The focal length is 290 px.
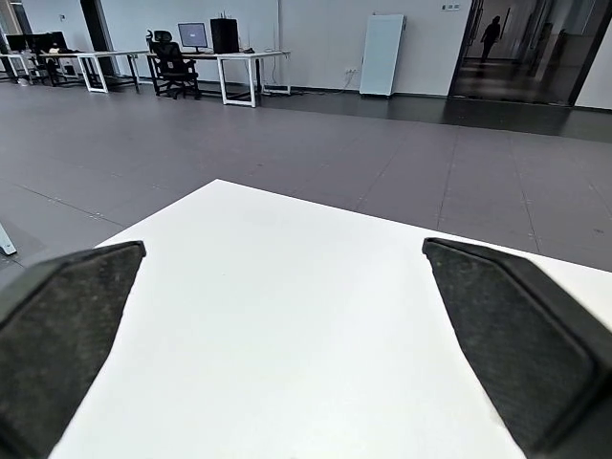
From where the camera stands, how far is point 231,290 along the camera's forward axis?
345 millimetres

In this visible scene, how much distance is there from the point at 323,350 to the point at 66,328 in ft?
0.79

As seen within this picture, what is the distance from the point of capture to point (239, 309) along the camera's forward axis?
0.32m

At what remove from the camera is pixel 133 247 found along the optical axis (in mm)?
89

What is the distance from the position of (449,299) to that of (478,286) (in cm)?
1.3

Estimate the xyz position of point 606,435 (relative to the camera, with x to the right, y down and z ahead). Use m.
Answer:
(0.050, 0.032, 0.046)

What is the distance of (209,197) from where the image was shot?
1.819 feet

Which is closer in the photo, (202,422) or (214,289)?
(202,422)

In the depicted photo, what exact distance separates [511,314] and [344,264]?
13.00 inches

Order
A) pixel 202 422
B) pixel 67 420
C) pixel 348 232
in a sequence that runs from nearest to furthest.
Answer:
pixel 67 420, pixel 202 422, pixel 348 232

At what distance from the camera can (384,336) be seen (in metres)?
0.29

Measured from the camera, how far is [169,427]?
216 mm

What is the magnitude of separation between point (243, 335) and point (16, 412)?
250mm

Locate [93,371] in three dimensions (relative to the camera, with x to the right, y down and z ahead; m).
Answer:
(-0.050, 0.031, 0.069)

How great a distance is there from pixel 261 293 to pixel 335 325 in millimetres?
96

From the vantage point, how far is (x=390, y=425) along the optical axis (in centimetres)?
22.0

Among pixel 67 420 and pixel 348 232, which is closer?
pixel 67 420

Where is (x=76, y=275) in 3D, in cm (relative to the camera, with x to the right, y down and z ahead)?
(-5.1, 0.8, 6.5)

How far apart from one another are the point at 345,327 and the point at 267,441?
0.13 meters

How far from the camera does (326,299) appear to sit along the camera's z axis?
1.097 ft

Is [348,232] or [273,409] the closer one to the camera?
[273,409]

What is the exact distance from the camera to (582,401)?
4.9cm

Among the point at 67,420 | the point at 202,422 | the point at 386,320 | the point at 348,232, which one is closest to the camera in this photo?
the point at 67,420
